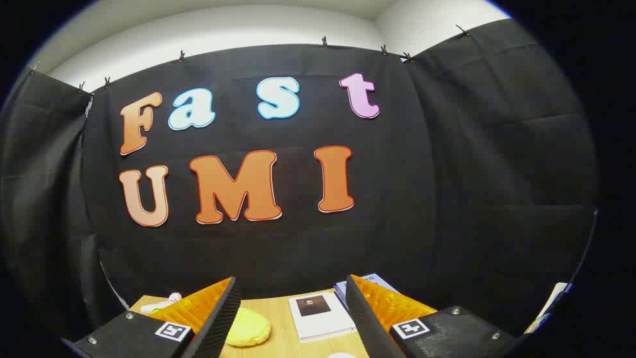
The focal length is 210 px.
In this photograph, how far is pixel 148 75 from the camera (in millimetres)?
699

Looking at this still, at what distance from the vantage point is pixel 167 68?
72.3 centimetres

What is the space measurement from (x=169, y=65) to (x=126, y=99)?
0.304m

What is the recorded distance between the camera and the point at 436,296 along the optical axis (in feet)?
2.869

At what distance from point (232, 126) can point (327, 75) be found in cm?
51.1

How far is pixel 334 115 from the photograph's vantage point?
87.9 centimetres

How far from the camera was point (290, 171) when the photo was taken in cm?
82.0

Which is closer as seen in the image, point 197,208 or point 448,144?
point 197,208

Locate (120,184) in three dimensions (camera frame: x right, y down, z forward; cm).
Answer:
(-90.7, 0.6, 66.3)

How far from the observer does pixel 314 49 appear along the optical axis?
0.885m

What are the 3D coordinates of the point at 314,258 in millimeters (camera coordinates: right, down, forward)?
(-9, 379, 821)

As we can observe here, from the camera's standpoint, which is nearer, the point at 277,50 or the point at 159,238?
the point at 159,238

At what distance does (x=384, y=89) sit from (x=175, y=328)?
1.162 meters

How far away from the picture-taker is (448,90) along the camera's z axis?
85.8 centimetres

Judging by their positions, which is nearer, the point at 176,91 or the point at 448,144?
the point at 176,91

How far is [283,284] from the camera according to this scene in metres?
0.787

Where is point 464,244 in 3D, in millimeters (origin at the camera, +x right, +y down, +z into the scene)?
(738, 341, 807)

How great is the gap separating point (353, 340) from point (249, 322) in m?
0.301

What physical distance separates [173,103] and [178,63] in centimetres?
28.9

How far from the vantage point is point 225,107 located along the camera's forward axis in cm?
77.6

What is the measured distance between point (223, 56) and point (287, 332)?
1317 millimetres
